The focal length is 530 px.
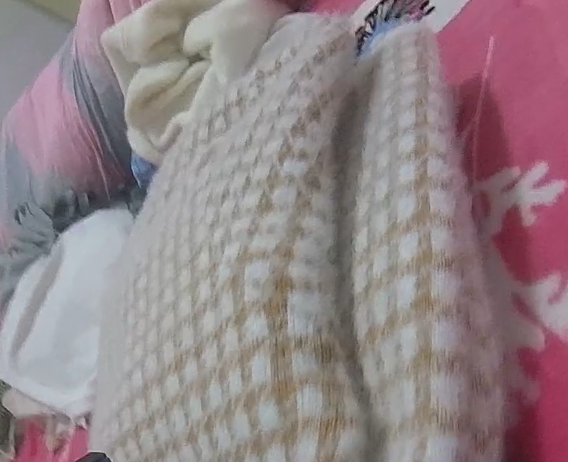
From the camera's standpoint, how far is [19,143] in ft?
2.72

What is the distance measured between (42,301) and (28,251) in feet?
0.31

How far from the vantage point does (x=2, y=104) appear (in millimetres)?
1825

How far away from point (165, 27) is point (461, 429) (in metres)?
0.61

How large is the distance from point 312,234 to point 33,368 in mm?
598

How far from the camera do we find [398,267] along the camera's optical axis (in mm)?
144

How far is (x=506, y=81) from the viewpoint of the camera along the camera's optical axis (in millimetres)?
234

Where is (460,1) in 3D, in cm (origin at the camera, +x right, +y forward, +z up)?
(11.7, 33.1, 16.1)

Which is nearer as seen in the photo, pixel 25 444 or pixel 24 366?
pixel 24 366

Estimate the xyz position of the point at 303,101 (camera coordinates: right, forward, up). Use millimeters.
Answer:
(7, 191, 47)

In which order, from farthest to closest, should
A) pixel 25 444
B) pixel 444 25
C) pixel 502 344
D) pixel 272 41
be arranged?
1. pixel 25 444
2. pixel 272 41
3. pixel 444 25
4. pixel 502 344

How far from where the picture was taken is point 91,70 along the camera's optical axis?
2.374 ft

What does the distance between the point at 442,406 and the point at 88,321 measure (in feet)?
1.90

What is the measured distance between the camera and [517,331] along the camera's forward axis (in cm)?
15.0

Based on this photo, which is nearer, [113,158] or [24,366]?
[24,366]

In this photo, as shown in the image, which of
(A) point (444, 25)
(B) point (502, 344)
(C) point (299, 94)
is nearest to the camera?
(B) point (502, 344)

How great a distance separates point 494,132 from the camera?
0.720 ft

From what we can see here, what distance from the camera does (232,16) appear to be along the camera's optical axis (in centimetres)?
56.4

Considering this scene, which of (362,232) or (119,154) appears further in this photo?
(119,154)

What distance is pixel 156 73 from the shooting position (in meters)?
0.61

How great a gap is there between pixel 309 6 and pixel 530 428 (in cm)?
63.4

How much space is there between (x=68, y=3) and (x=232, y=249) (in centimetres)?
247.5

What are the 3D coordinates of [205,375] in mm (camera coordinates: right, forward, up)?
(-23, 150, -41)
